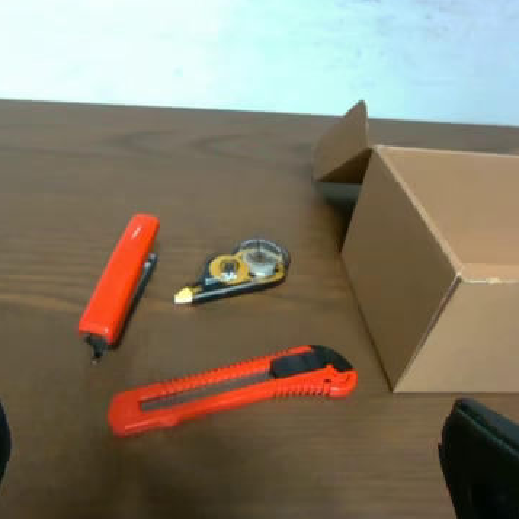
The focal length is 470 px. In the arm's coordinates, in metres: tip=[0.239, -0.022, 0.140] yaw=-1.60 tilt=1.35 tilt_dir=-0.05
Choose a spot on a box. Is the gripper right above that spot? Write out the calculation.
Box: pixel (513, 249)
Spot straight below the gripper: below the picture
Error right in the picture ≈ 0.258 m
Error up in the picture ≈ 0.260 m
Picture right, in the arm's axes = (cos(yaw), sin(yaw)) = (cos(-1.60), sin(-1.60)) = (-0.029, -1.000)
Picture up, in the arm's axes = (-sin(yaw), cos(yaw)) = (1.000, -0.029)
Move = error right · picture right + error up · picture up = 0.258 · (-0.029, -1.000) + 0.260 · (1.000, -0.029) = (0.253, -0.266) m
Goal = tip + move = (0.239, -0.022) + (0.253, -0.266) = (0.492, -0.288) m
Distance to move = √(0.253² + (-0.266)²) = 0.367 m
Lined up (within 0.02 m)? 0.367 ≥ 0.02, so no
